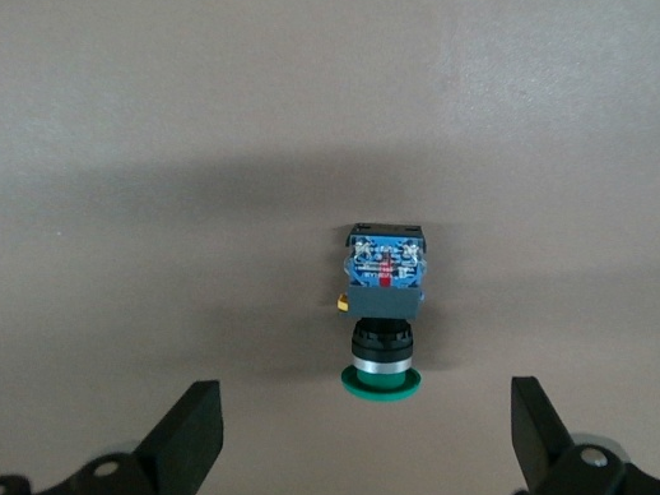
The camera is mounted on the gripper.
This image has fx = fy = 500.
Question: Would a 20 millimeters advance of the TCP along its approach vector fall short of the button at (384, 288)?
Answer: Yes

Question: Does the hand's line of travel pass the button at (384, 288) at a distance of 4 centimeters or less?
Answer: Yes

